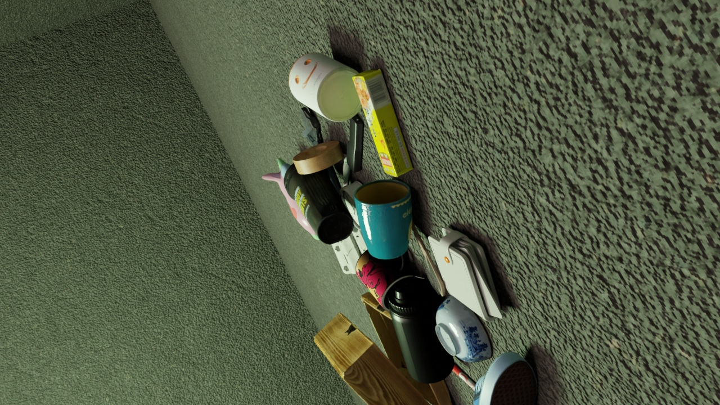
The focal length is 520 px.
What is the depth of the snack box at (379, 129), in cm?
71.5
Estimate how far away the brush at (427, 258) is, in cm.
78.3
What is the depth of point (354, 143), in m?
0.876
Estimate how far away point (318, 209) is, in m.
0.957
